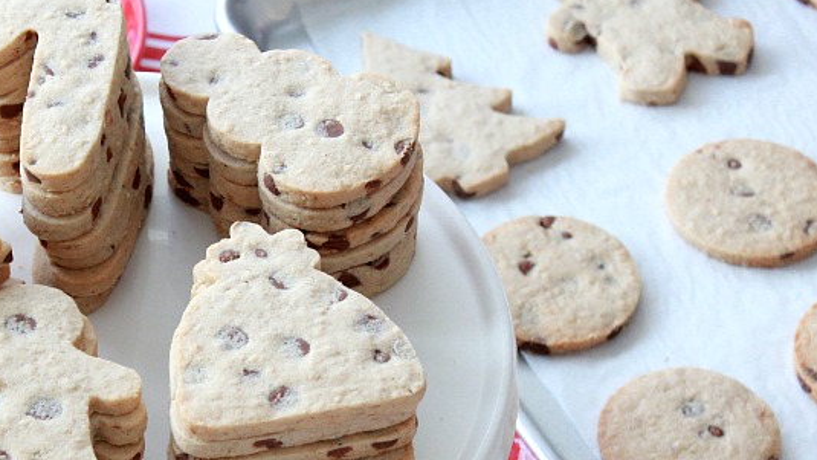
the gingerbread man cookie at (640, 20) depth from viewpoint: 40 inches
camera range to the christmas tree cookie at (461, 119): 39 inches
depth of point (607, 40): 40 inches
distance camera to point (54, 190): 30 inches
